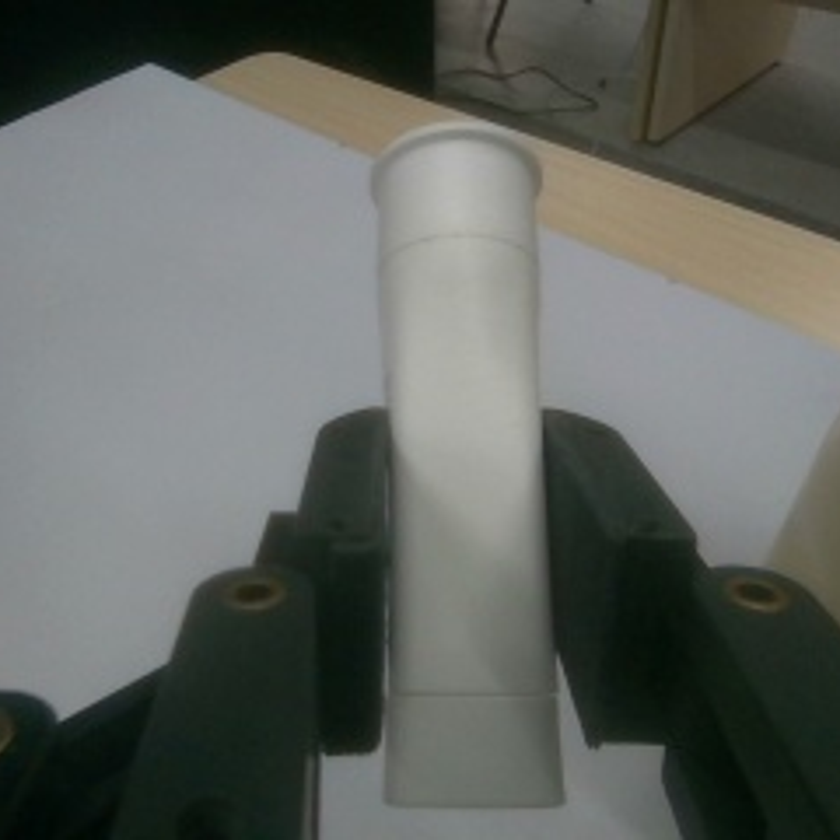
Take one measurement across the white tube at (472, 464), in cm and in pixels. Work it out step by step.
Real size ≈ 1.8 cm
Opposite edges: (393, 466), (540, 463)
Size in the image = √((540 - 393)² + (466 - 463)²) = 147 px
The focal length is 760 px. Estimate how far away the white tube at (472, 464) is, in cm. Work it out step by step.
Distance = focal length · real size / size in the image = 760 · 1.8 / 147 = 9.3 cm
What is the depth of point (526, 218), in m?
0.119
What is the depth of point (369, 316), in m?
0.314
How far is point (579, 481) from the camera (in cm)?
8.4
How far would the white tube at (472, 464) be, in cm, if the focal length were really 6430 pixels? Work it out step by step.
Distance = focal length · real size / size in the image = 6430 · 1.8 / 147 = 78.7 cm
